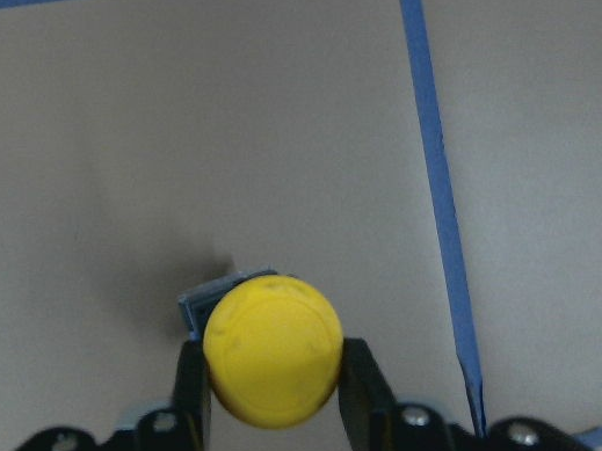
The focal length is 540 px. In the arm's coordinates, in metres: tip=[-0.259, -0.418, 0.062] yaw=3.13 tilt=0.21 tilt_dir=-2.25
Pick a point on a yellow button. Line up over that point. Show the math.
Yellow button: pixel (273, 341)
Spot straight below the gripper: (272, 372)
Gap right in the picture ≈ -0.003 m
Gap up in the picture ≈ 0.013 m
Picture right, in the arm's axes = (cos(yaw), sin(yaw)) = (cos(3.13), sin(3.13)) = (-1.000, 0.012)
Picture up, in the arm's axes = (-sin(yaw), cos(yaw)) = (-0.012, -1.000)
Move = gap right × picture right + gap up × picture up = -0.003 × (-1.000, 0.012) + 0.013 × (-0.012, -1.000) = (0.003, -0.013) m
Target = tip + move = (-0.259, -0.418) + (0.003, -0.013) = (-0.256, -0.431) m
Distance to move = √(0.003² + (-0.013)²) = 0.013 m
Already lined up (within 0.02 m)? 0.013 < 0.02, so yes
